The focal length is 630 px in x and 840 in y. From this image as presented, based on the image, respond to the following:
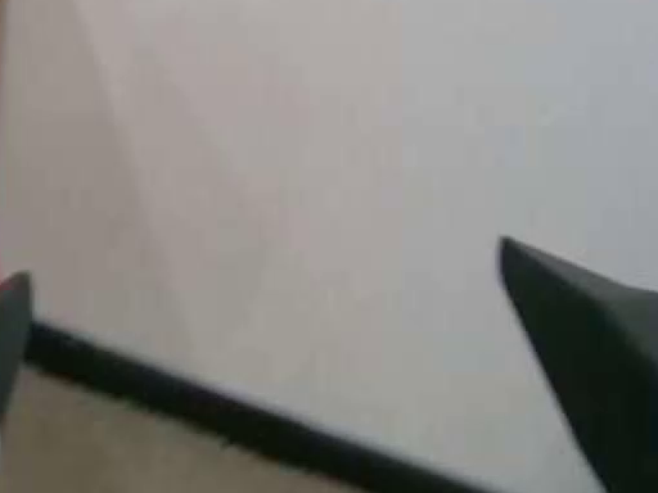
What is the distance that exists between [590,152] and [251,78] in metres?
0.331

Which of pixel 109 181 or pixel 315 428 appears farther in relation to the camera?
pixel 315 428

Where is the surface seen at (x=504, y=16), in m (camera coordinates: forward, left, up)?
(0.599, -0.156, 0.158)

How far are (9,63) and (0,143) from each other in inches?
2.72

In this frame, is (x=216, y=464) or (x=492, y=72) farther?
(x=216, y=464)

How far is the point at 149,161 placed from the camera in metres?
0.632

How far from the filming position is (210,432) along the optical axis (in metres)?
0.744

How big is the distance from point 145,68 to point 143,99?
24mm

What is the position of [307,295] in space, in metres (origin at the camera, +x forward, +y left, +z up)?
(0.696, 0.026, -0.041)

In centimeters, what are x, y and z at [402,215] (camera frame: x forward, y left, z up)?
(66.6, -7.2, 2.5)

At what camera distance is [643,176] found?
2.171 ft

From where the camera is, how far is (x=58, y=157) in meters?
0.625

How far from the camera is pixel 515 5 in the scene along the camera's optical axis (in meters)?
0.596

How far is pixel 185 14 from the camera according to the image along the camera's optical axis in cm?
58.1

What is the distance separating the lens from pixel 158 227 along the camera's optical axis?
660mm

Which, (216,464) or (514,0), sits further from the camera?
(216,464)

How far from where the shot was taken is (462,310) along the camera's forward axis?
2.325ft

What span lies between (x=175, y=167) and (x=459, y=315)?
0.328 meters

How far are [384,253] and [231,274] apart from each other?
0.540 feet

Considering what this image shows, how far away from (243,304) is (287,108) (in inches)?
7.04

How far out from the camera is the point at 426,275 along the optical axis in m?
0.693
